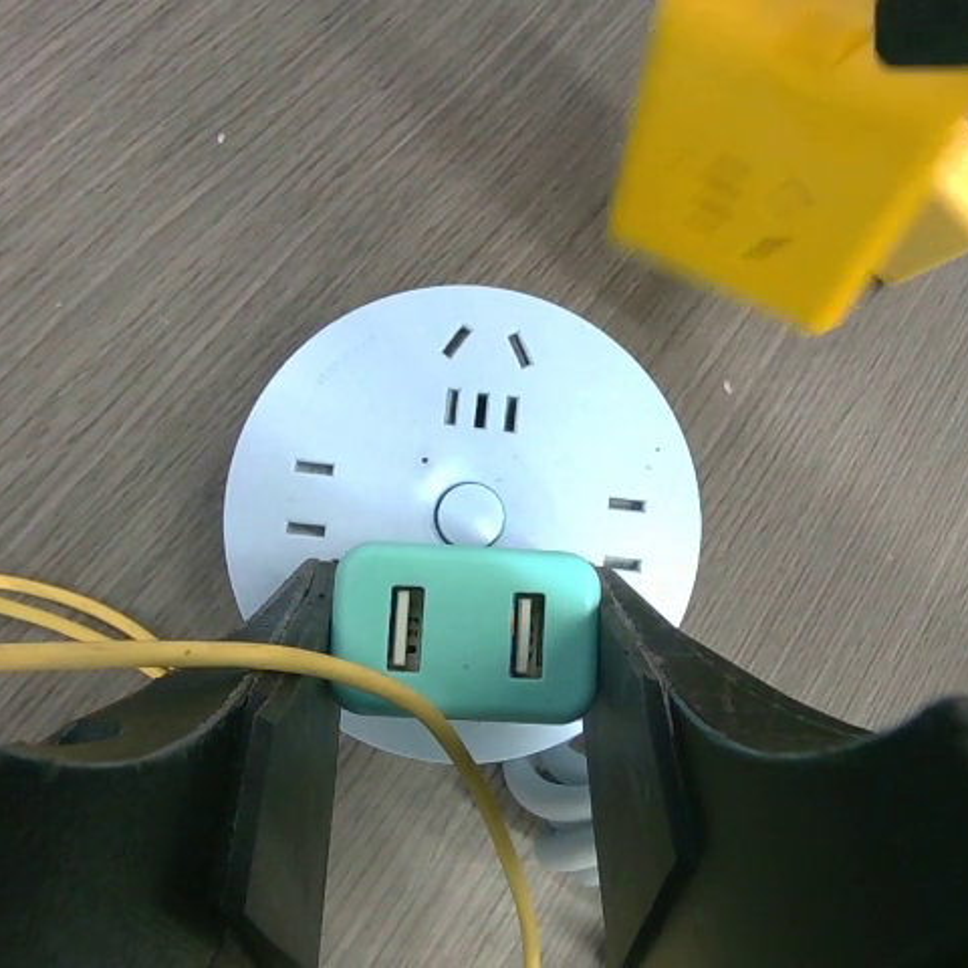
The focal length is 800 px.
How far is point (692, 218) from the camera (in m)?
0.18
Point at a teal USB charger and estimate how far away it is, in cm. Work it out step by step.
Position in the image: (489, 630)
Edges: (460, 719), (470, 548)
Apparent size = √((470 - 460)² + (719 - 548)²) = 171 px
Real size ≈ 2.5 cm
Distance = focal length × real size / apparent size = 800 × 2.5 / 171 = 11.7 cm
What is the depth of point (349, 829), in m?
0.18
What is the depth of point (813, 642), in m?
0.23
